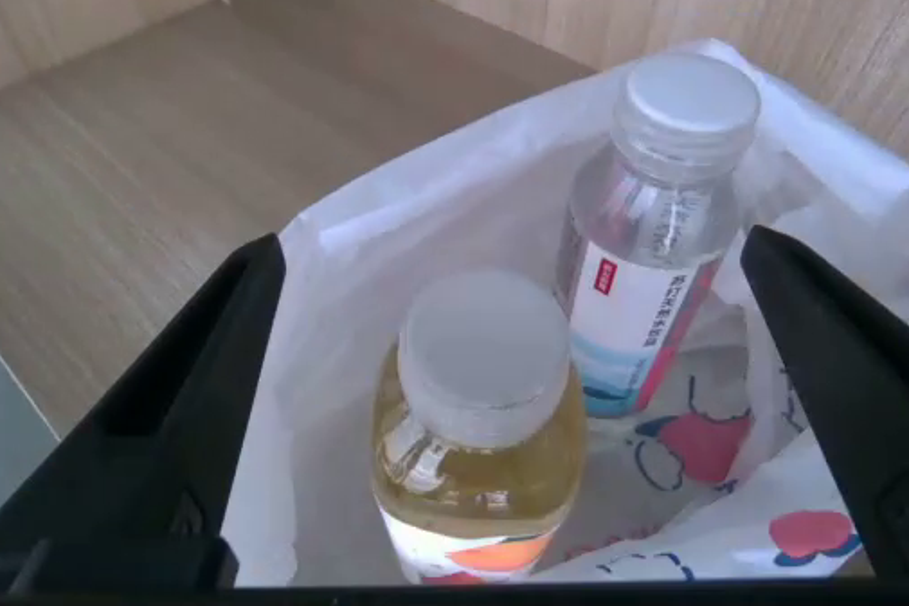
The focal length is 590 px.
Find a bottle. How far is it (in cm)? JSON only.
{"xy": [652, 227], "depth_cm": 18.7}
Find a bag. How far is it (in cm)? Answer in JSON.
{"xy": [875, 220], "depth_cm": 26.0}
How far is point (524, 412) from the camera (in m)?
0.132
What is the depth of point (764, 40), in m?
0.409
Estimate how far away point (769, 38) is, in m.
0.405
